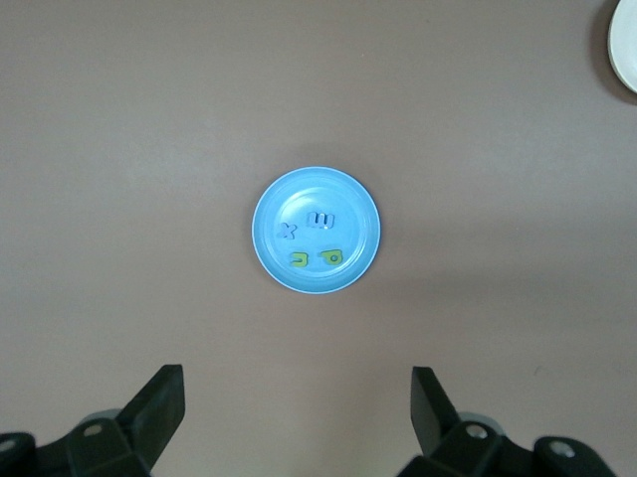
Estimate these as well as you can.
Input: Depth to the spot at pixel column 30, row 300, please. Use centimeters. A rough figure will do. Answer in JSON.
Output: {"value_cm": 64}
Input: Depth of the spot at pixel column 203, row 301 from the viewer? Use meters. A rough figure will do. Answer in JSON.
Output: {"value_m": 0.64}
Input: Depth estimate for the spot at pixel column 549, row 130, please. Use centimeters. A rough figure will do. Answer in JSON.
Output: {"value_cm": 61}
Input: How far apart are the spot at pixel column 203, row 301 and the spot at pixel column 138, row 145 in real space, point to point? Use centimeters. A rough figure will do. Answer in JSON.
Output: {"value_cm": 27}
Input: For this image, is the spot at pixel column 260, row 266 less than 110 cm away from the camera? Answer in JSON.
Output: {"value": true}
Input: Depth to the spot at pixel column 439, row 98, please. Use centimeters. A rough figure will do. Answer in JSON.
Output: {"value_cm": 60}
